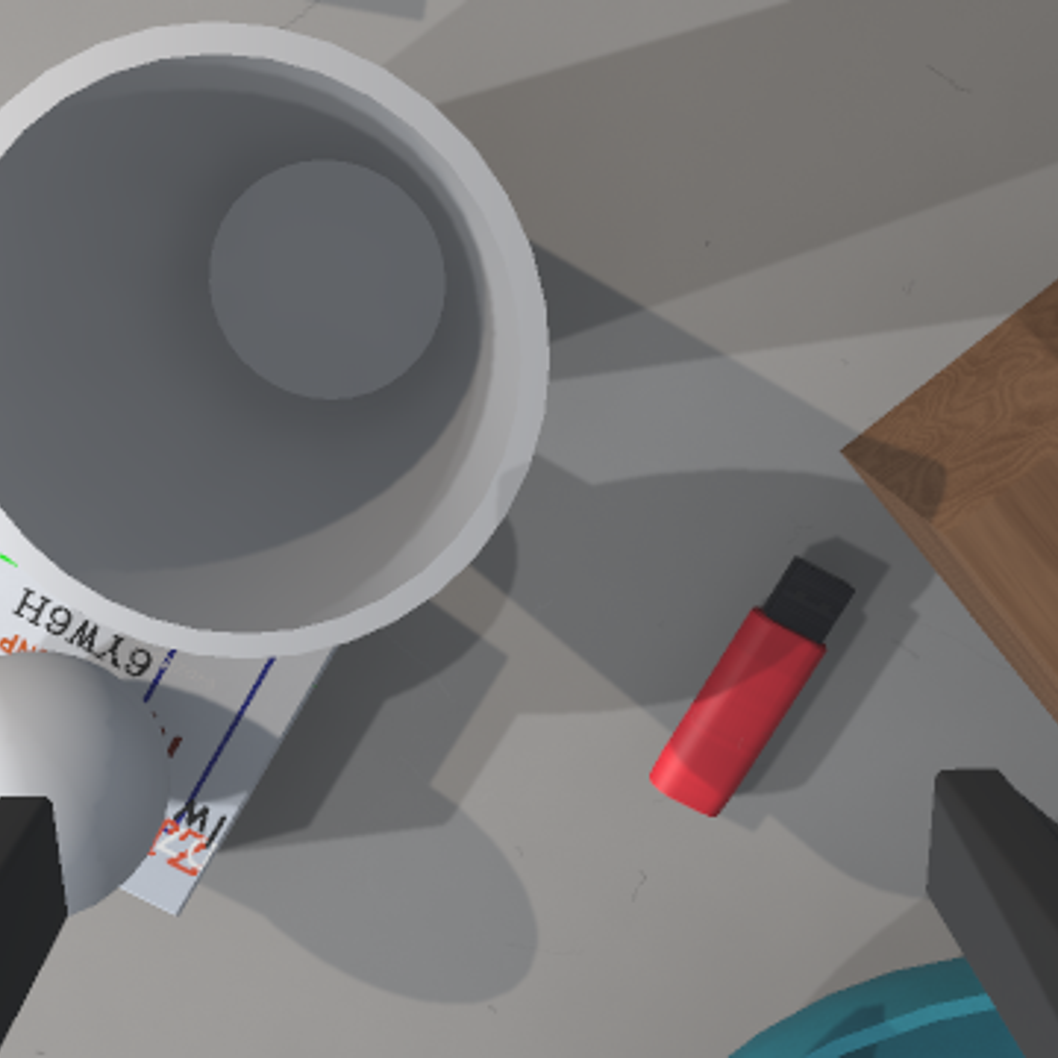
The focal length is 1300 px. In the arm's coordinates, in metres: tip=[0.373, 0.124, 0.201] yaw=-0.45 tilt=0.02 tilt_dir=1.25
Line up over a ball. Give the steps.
Ball: pixel (36, 750)
Spot straight below the gripper: (484, 489)
Gap right in the picture ≈ -0.066 m
Gap up in the picture ≈ -0.022 m
Picture right, in the arm's axes = (cos(yaw), sin(yaw)) = (cos(-0.45), sin(-0.45)) = (0.900, -0.435)
Picture up, in the arm's axes = (-sin(yaw), cos(yaw)) = (0.435, 0.900)
Move = gap right × picture right + gap up × picture up = -0.066 × (0.900, -0.435) + (-0.022) × (0.435, 0.900) = (-0.069, 0.009) m
Target = tip + move = (0.373, 0.124) + (-0.069, 0.009) = (0.304, 0.133) m
Distance to move = √((-0.069)² + 0.009²) = 0.070 m
Lined up before moving (within 0.02 m)? 0.070 ≥ 0.02, so no
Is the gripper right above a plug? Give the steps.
Plug: pixel (750, 689)
Spot straight below the gripper: (484, 489)
Gap right in the picture ≈ 0.048 m
Gap up in the picture ≈ -0.037 m
Picture right, in the arm's axes = (cos(yaw), sin(yaw)) = (cos(-0.45), sin(-0.45)) = (0.900, -0.435)
Picture up, in the arm's axes = (-sin(yaw), cos(yaw)) = (0.435, 0.900)
Move = gap right × picture right + gap up × picture up = 0.048 × (0.900, -0.435) + (-0.037) × (0.435, 0.900) = (0.027, -0.054) m
Target = tip + move = (0.373, 0.124) + (0.027, -0.054) = (0.400, 0.070) m
Distance to move = √(0.027² + (-0.054)²) = 0.060 m
Lined up (within 0.02 m)? 0.060 ≥ 0.02, so no
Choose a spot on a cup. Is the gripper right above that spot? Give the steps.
Cup: pixel (230, 339)
Spot straight below the gripper: (484, 489)
Gap right in the picture ≈ -0.043 m
Gap up in the picture ≈ 0.030 m
Picture right, in the arm's axes = (cos(yaw), sin(yaw)) = (cos(-0.45), sin(-0.45)) = (0.900, -0.435)
Picture up, in the arm's axes = (-sin(yaw), cos(yaw)) = (0.435, 0.900)
Move = gap right × picture right + gap up × picture up = -0.043 × (0.900, -0.435) + 0.030 × (0.435, 0.900) = (-0.026, 0.046) m
Target = tip + move = (0.373, 0.124) + (-0.026, 0.046) = (0.347, 0.170) m
Distance to move = √((-0.026)² + 0.046²) = 0.053 m
Lined up (within 0.02 m)? 0.053 ≥ 0.02, so no
